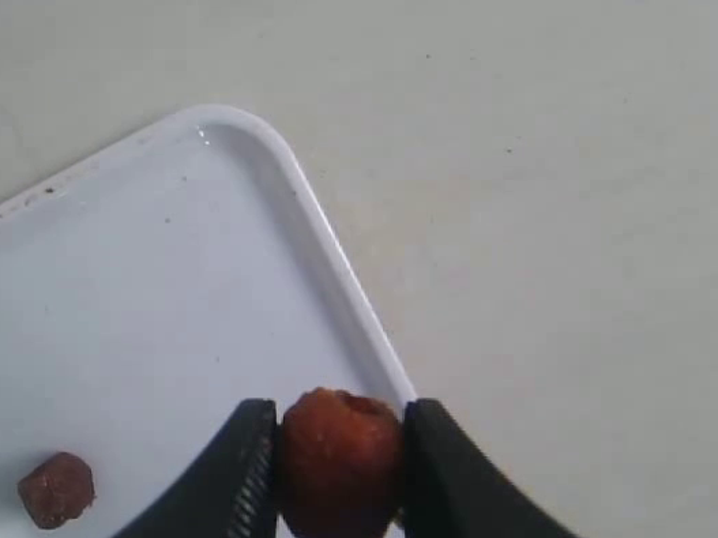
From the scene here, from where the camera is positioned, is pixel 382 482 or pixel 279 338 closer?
pixel 382 482

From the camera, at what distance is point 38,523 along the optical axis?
24.9cm

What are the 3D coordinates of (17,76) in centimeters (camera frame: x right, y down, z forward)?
(-12.3, -6.9, 24.0)

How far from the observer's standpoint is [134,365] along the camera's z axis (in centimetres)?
26.1

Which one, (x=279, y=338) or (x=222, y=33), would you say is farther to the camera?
(x=279, y=338)

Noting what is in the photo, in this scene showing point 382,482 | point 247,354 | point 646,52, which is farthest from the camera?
point 247,354

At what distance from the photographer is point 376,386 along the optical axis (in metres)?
0.258

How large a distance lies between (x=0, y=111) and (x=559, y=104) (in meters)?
0.200

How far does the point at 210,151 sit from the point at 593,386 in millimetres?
167

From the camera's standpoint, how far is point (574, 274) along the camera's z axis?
9.77 inches

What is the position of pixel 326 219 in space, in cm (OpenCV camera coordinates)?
(-1.2, -1.8, 24.0)

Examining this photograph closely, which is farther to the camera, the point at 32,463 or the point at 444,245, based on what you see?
the point at 32,463

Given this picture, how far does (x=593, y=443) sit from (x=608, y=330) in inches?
1.78

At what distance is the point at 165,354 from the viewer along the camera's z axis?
0.259 meters

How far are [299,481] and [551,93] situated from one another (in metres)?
0.177

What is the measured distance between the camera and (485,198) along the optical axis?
243 mm

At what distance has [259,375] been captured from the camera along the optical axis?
260 millimetres

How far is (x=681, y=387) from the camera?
256mm

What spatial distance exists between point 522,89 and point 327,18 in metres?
0.071

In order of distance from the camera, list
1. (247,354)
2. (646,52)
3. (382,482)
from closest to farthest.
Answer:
(382,482), (646,52), (247,354)

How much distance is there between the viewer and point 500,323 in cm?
25.3

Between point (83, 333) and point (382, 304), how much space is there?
0.116 metres

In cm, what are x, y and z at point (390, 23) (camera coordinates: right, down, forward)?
(1.1, -8.4, 23.1)
